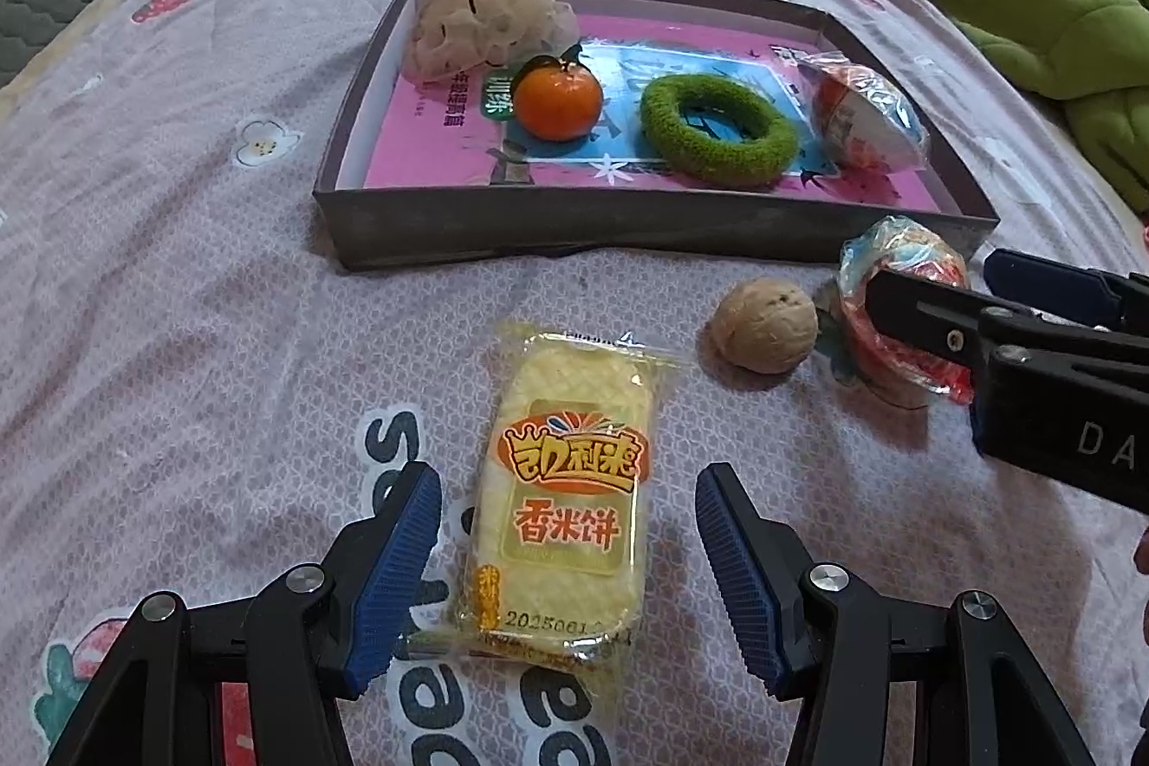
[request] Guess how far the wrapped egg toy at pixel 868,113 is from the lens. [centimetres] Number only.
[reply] 20.6
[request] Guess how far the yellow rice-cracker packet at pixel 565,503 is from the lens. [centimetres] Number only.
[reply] 11.6
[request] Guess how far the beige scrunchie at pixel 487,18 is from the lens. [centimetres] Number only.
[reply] 22.7
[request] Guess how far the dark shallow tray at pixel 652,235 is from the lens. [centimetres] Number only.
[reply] 18.9
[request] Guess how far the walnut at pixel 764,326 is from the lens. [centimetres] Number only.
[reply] 15.0
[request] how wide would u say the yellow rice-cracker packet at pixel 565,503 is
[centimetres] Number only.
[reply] 3.8
